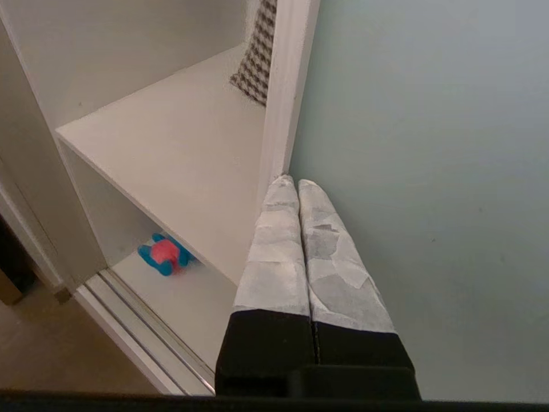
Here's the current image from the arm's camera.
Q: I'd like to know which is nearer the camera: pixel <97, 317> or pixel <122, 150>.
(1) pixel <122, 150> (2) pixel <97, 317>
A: 1
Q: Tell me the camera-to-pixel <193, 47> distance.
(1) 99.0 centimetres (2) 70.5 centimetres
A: 2
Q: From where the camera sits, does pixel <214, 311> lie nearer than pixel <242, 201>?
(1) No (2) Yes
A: 1
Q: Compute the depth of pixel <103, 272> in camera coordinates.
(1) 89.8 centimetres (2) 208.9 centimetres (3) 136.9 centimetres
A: 1
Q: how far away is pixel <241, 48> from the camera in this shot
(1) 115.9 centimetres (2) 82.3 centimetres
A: 2
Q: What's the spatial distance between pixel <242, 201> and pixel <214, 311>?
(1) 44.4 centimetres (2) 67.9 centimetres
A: 1
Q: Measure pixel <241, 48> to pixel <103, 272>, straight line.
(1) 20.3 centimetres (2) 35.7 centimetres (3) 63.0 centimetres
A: 3
